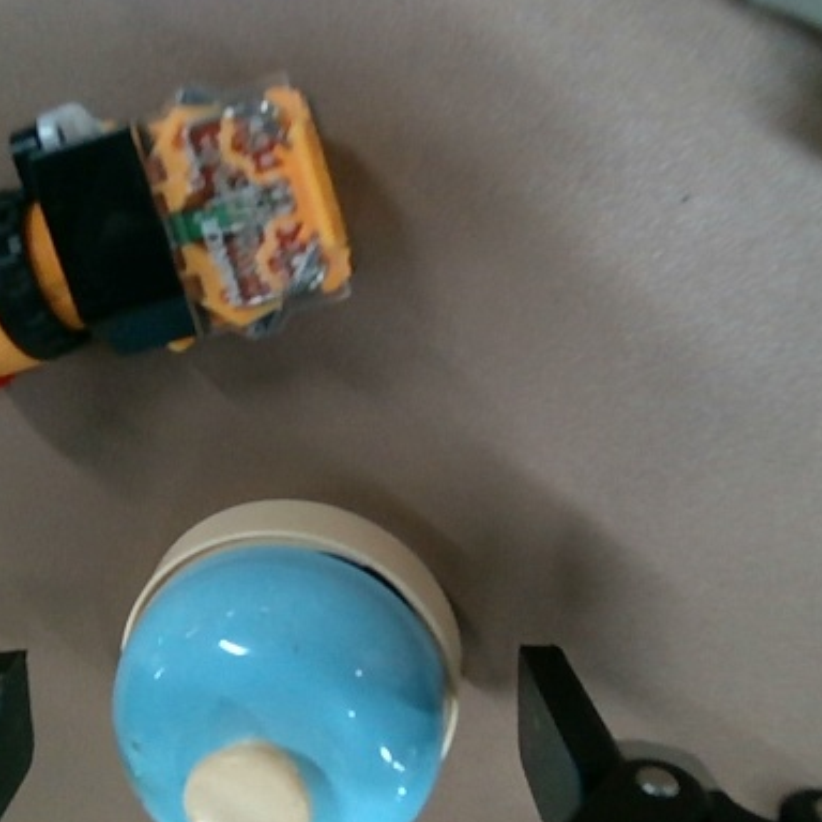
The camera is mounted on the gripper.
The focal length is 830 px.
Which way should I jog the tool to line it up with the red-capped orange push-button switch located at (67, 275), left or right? Left
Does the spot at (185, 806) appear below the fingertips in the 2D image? Yes
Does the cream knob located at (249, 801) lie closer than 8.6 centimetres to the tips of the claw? Yes
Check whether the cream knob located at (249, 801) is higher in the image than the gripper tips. No
